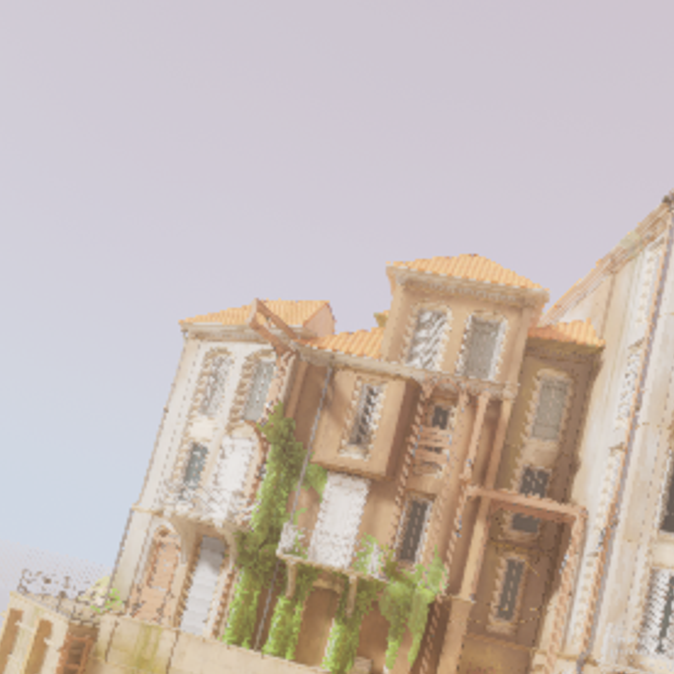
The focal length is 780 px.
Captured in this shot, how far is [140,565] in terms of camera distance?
1230 inches

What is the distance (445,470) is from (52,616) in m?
15.4

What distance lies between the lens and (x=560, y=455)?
30.7 meters

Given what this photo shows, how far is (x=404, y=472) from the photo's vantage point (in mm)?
29537

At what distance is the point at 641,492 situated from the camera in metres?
24.3

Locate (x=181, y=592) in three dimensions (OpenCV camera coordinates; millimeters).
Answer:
(-6185, 10249, 29758)

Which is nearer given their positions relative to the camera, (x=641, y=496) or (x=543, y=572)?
(x=641, y=496)

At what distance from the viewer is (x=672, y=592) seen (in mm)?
23393

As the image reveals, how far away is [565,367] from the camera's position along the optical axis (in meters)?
32.1

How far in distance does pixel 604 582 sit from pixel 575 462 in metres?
7.15

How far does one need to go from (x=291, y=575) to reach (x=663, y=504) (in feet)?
42.6

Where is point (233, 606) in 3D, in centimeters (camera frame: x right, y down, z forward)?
(-392, 1028, 2815)

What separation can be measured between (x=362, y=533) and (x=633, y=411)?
10619 mm

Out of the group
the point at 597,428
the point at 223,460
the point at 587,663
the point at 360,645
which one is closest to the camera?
the point at 587,663

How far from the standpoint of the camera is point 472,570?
2768 cm

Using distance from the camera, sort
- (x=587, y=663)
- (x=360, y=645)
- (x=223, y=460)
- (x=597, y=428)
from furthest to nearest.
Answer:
(x=223, y=460) > (x=597, y=428) > (x=360, y=645) > (x=587, y=663)

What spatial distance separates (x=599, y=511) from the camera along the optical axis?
1060 inches

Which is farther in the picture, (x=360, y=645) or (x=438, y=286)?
(x=438, y=286)

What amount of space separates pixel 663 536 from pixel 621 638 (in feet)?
13.0

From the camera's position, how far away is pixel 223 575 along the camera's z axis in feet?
95.6

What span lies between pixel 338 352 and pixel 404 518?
7065 millimetres

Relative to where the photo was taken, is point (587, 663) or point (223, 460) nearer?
point (587, 663)

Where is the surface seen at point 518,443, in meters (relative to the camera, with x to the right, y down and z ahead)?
(7.34, 4.45, 31.24)
